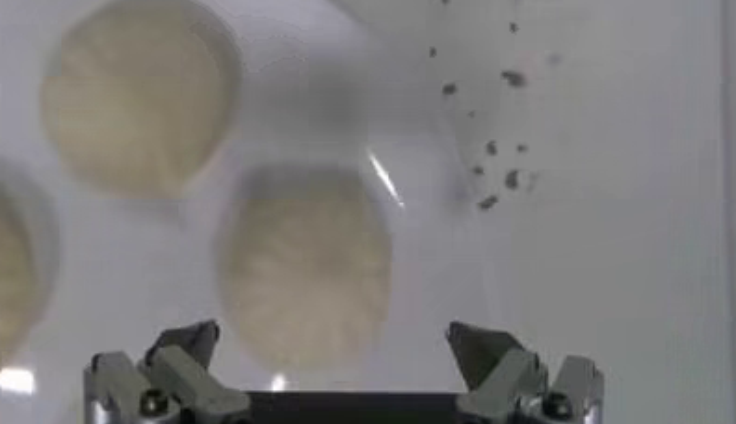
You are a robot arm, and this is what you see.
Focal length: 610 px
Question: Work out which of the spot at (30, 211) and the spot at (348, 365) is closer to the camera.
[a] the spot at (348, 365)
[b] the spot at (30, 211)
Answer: b

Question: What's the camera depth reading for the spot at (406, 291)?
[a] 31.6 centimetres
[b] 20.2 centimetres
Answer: a

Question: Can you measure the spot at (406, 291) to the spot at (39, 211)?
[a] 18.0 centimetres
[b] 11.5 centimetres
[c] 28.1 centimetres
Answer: a

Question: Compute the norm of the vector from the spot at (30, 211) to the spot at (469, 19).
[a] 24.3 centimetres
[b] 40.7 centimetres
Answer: a

